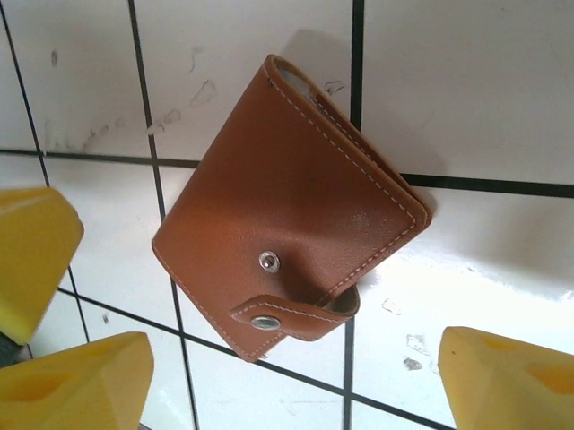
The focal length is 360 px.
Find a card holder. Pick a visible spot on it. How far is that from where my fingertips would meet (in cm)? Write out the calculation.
Where the fingertips would meet: at (294, 349), depth: about 9.3 cm
Card holder: at (291, 208), depth: about 11.7 cm
Forward = object depth - fingertip depth = 11.7 - 9.3 = 2.4 cm
Right of the fingertips: about 0.0 cm
Down from the fingertips: about -3.8 cm
Total distance = sqrt(forward^2 + right^2 + down^2) = sqrt(2.4^2 + 0.0^2 + (-3.8)^2) = 4.5 cm
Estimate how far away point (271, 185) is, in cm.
11.9
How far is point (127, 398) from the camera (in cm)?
8.2
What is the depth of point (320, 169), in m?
0.108
